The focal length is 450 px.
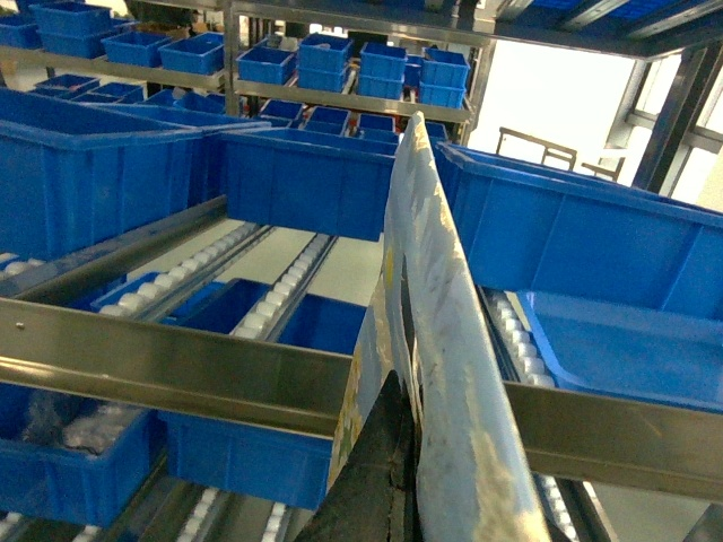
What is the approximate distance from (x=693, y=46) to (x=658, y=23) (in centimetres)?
8.6

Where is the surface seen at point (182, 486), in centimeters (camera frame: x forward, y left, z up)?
(80.6, 33.8, -37.3)

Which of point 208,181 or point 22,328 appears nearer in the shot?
point 22,328

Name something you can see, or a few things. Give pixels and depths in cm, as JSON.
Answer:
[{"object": "bag", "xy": [424, 316], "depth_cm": 8.1}]

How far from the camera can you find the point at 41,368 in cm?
42.6

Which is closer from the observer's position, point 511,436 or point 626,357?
point 511,436

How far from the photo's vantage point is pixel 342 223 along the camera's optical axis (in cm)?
85.6

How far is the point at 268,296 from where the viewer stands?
22.55 inches

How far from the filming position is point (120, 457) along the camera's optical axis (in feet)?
2.329

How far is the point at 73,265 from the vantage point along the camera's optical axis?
53.2cm

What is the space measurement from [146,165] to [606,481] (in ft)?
2.285

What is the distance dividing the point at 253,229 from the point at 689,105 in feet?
3.058

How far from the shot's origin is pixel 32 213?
1.739 feet

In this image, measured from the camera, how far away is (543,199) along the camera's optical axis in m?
0.561

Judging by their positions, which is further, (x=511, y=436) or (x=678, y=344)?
(x=678, y=344)

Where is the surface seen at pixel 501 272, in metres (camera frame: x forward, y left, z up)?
(0.604, -0.174, 0.009)

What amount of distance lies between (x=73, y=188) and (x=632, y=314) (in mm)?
728

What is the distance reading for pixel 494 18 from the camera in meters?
0.982
